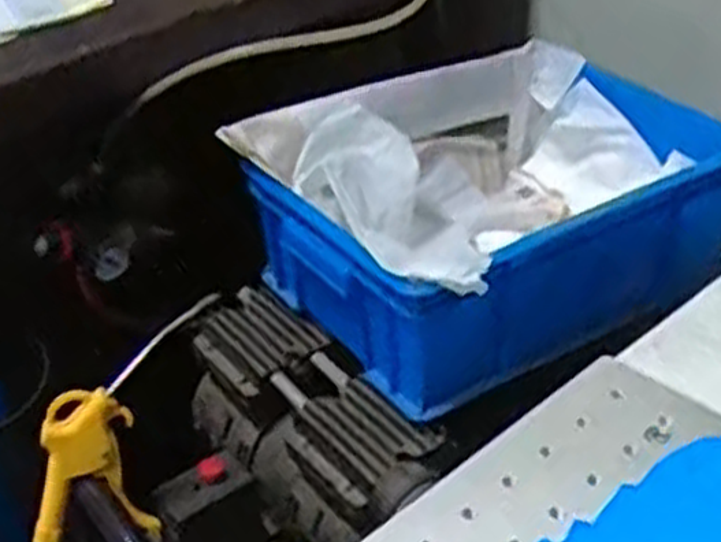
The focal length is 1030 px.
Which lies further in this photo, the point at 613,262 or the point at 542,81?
the point at 542,81

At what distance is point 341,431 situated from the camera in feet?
2.71

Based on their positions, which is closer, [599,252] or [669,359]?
[669,359]

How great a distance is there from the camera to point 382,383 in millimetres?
808

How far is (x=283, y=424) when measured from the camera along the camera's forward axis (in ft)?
2.90

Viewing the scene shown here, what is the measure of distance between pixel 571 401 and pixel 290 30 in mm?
538

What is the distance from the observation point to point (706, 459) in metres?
0.35

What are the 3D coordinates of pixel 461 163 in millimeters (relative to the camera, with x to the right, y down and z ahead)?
(96, -102, 1010)

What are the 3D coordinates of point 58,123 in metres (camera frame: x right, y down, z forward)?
(-0.252, -0.123, 0.855)

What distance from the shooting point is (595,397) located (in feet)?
1.58

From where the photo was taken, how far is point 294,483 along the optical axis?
0.84m

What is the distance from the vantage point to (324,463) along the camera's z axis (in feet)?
2.71

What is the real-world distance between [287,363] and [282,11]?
0.993 feet

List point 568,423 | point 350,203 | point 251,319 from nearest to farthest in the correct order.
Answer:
point 568,423 < point 350,203 < point 251,319

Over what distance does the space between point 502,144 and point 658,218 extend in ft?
0.74

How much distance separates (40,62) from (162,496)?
364 millimetres

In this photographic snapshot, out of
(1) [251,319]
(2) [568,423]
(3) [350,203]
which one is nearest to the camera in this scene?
(2) [568,423]

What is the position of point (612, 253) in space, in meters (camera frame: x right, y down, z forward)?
(0.195, -0.013, 0.825)

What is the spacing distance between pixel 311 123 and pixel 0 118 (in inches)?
10.25

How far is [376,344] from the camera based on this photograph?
2.660ft

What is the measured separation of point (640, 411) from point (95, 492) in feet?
1.48

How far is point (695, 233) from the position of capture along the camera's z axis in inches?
34.66

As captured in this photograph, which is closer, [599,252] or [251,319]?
[599,252]
